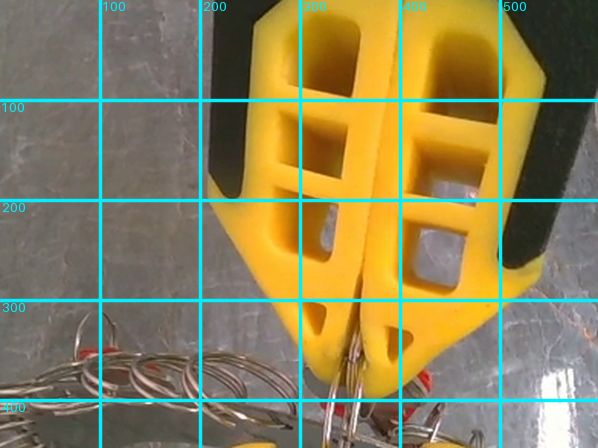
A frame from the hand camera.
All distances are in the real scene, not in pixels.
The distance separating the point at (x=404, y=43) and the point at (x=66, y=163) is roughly 12.0 inches.
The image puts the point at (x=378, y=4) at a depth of 3.0 inches.
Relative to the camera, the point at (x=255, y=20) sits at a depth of 3.3 inches.
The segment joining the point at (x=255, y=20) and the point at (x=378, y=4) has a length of 0.7 inches.
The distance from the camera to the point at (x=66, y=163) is 13.6 inches.
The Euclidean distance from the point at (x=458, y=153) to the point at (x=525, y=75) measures 0.5 inches.
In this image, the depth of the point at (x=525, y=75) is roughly 2.8 inches.
